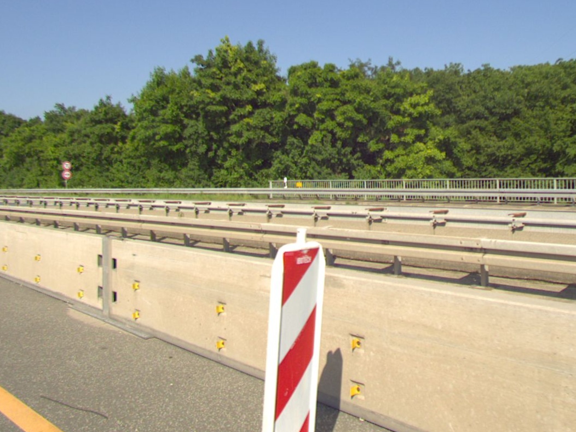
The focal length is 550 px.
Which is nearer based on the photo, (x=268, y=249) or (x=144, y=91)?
(x=268, y=249)

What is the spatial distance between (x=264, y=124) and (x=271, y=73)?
4.89 metres

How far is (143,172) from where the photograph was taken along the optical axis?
47.2 m

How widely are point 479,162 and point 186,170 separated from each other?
23.6m

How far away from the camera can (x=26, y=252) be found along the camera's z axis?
812 centimetres

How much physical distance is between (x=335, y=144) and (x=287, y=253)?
23.1 m

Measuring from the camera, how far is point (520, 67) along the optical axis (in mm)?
45918

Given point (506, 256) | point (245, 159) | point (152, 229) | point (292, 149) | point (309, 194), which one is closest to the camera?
point (506, 256)

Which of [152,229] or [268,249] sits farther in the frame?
[152,229]

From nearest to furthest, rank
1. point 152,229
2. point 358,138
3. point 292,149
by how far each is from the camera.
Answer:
point 152,229 → point 358,138 → point 292,149

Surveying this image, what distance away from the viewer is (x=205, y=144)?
38.5 meters

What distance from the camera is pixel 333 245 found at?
312 inches

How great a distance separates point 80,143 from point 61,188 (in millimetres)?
8008

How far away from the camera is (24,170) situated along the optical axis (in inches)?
2588

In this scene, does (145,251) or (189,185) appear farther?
(189,185)

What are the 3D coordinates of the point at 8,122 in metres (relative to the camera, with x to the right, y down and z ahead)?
(-35.39, -11.71, 73.69)

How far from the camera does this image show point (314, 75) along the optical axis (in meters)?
33.9

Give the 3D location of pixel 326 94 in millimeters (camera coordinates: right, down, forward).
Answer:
(2422, -7267, 33294)

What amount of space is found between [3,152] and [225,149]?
44114mm

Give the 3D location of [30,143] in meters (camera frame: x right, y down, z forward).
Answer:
(-33.08, -9.32, 74.84)

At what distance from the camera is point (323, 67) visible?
33515 millimetres

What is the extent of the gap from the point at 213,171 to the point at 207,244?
28.0 meters

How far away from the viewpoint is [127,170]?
157ft
